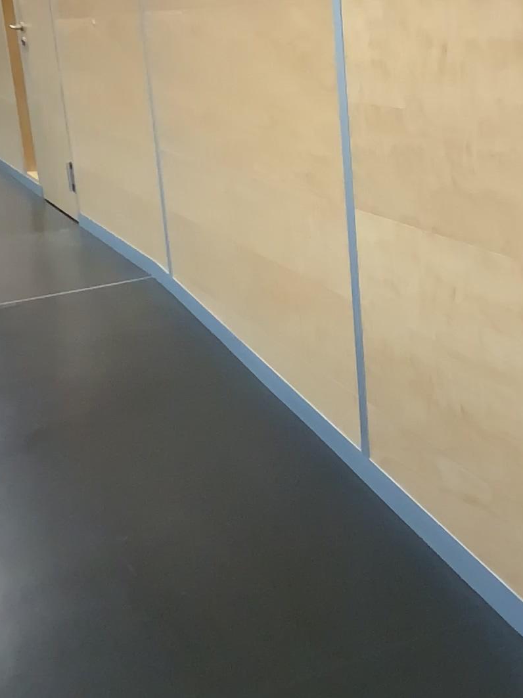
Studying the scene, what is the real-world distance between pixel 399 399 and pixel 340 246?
0.42 meters

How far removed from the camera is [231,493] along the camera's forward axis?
2722 millimetres

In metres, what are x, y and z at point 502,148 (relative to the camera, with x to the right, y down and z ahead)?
(0.44, -0.37, 1.88)

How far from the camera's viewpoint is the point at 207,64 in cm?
329

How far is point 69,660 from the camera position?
2.15m

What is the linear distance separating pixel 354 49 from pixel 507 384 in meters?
0.86

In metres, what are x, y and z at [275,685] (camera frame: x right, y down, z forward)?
(0.03, 0.63, 2.05)

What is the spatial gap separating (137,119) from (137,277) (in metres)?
0.69

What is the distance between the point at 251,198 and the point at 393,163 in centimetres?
92

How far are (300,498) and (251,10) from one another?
1336mm

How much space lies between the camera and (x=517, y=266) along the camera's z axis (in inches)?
75.6

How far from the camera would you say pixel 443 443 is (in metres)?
2.33

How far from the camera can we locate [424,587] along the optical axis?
2.31m

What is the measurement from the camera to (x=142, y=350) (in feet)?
11.9

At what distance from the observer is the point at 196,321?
12.7 ft

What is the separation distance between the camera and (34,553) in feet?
8.24

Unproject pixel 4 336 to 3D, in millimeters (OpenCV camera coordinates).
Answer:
(-928, -50, 3836)
